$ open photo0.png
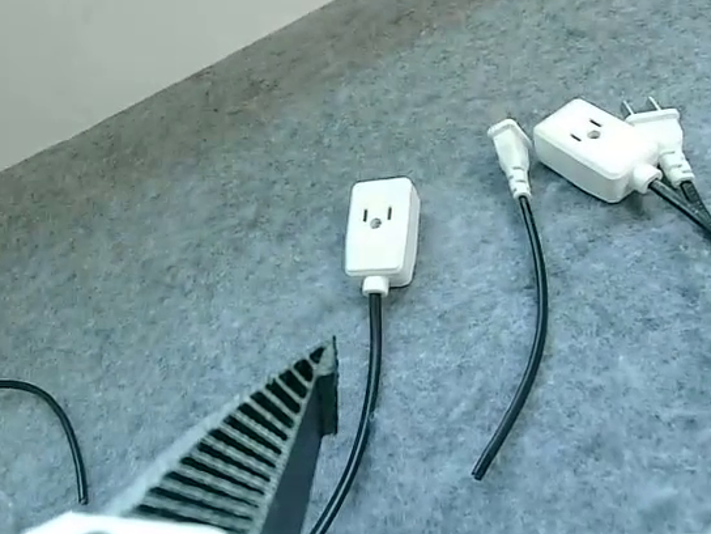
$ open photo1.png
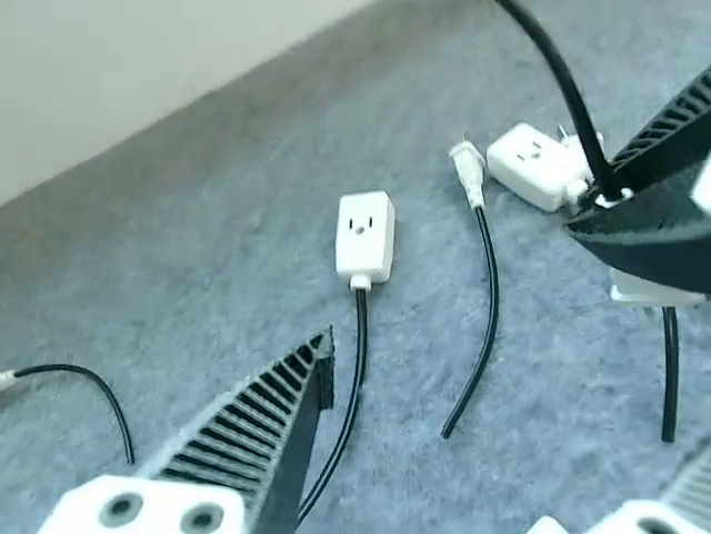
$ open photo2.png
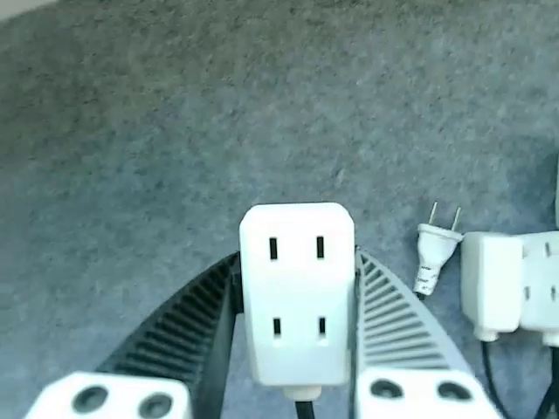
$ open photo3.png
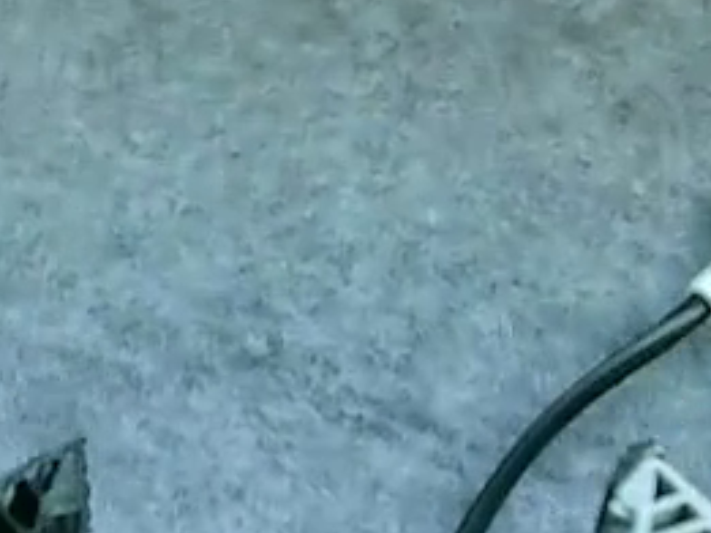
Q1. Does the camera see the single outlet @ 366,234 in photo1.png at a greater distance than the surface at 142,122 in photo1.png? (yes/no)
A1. no

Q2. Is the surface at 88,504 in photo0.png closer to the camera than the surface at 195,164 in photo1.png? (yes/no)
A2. yes

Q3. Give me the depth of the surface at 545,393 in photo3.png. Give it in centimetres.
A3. 24

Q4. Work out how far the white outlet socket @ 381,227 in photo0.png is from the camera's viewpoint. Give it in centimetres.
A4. 26

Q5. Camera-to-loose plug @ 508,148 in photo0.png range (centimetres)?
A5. 27

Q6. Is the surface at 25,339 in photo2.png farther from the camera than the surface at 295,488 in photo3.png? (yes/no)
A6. yes

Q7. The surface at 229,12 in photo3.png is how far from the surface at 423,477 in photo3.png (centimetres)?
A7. 11

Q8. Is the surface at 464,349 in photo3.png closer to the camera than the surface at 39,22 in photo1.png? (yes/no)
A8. yes

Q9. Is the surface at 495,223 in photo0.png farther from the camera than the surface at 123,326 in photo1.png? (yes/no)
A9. no

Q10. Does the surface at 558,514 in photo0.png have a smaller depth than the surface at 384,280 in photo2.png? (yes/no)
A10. no

